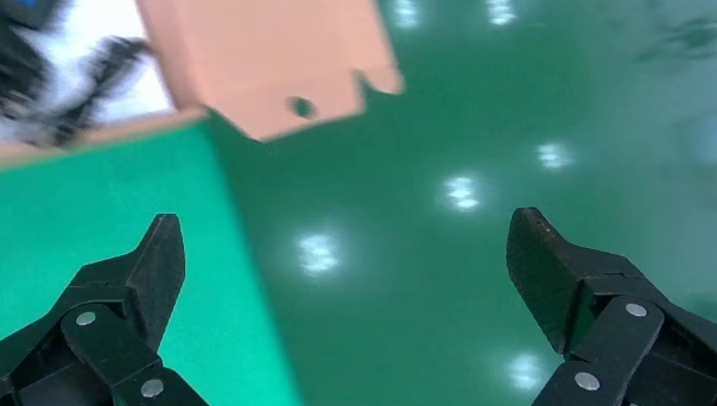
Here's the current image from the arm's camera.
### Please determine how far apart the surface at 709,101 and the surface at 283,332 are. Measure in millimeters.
They're about 1004 mm apart.

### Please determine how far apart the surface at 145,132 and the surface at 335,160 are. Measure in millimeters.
They're about 210 mm apart.

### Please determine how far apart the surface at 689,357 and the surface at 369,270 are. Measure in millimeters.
They're about 485 mm apart.

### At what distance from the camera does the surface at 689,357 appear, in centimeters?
About 10.1 cm from the camera.

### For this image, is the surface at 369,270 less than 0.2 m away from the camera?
no

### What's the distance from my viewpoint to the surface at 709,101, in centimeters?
The depth is 107.1 cm.

